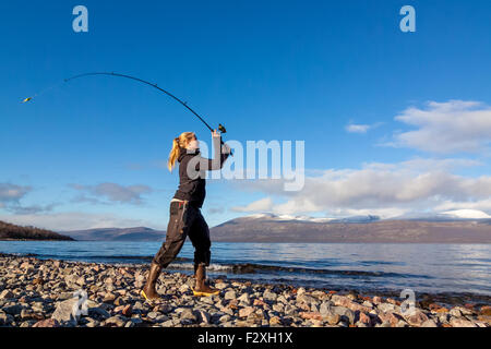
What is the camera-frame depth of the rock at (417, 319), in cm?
484.6
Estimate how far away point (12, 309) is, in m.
4.588
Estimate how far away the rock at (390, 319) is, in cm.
484.0
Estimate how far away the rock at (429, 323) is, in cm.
460.9
